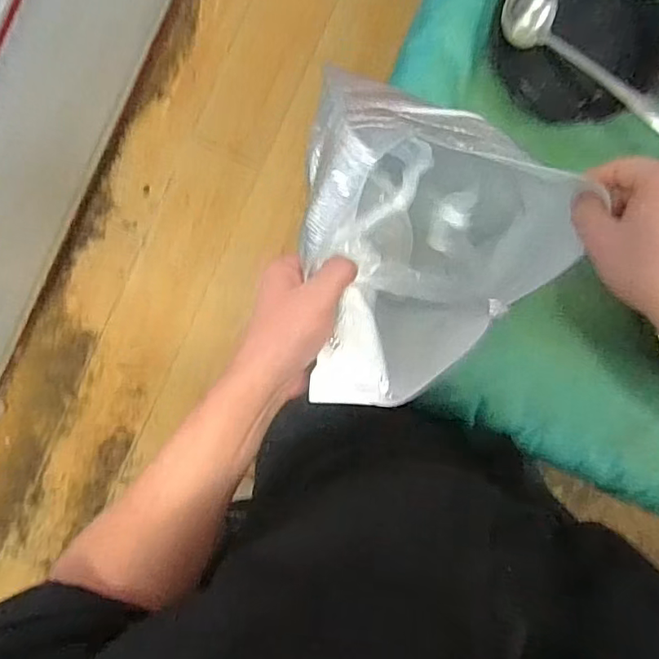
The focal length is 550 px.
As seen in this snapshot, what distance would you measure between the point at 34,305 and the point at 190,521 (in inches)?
52.00

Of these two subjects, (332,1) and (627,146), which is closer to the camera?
(627,146)

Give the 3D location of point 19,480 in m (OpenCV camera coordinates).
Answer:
(-0.908, 0.444, 1.620)

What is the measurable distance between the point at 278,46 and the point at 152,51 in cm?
33.1

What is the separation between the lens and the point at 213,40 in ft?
4.850

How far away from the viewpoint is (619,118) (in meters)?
0.696

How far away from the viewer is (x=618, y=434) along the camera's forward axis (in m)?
0.681

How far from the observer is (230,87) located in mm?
1504

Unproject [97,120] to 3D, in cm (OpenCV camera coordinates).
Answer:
(-55.8, -50.3, 132.7)

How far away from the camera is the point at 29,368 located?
1.570m

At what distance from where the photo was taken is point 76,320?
1554 millimetres

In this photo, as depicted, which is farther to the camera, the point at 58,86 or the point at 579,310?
the point at 58,86

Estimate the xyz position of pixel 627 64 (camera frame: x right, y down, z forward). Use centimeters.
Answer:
(36.9, -32.8, 68.4)

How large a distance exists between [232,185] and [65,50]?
1.706 feet

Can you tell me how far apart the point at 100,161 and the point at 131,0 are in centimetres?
41.3

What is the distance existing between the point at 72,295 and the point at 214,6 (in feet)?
2.856

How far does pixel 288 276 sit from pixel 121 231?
50.04 inches

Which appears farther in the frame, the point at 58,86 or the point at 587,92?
the point at 58,86

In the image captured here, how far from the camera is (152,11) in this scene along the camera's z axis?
1.336 metres

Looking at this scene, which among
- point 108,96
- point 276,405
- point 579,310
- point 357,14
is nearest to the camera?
point 276,405

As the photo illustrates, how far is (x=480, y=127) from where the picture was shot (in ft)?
1.371

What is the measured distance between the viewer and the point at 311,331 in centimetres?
38.8

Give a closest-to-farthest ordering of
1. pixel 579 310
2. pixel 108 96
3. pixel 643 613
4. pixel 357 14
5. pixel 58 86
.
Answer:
pixel 643 613 → pixel 579 310 → pixel 58 86 → pixel 108 96 → pixel 357 14
